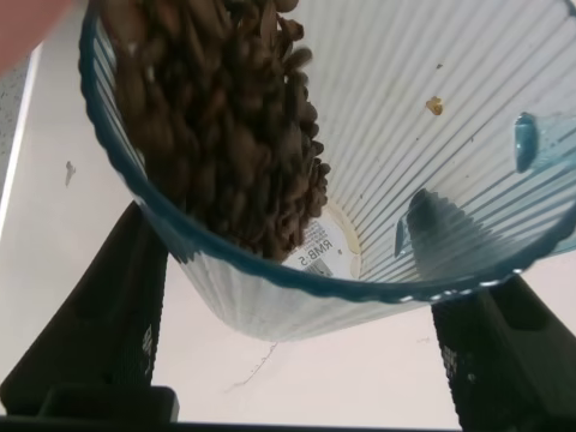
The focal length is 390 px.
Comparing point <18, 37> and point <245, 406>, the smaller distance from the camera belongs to point <18, 37>.
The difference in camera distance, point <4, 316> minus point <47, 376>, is twenty-seven centimetres.
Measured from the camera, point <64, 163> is twenty-six centimetres away.
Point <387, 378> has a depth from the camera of thirty-seven centimetres.
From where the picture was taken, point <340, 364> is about thirty-six centimetres away.
